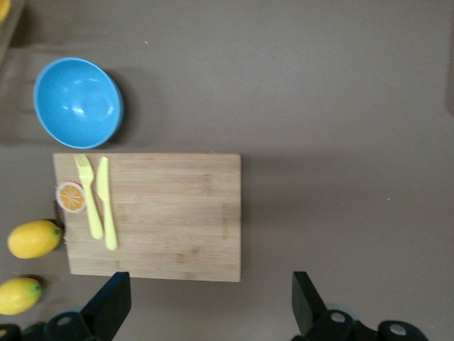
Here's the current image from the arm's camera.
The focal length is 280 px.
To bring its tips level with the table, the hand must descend 31.9 cm.
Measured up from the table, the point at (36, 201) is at 0.0 cm.
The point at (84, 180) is 2.0 cm above the table.
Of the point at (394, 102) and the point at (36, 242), the point at (394, 102) is lower.
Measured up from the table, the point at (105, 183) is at 1.7 cm.
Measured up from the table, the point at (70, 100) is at 2.2 cm.
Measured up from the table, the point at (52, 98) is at 3.9 cm.
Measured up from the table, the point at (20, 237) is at 5.2 cm.
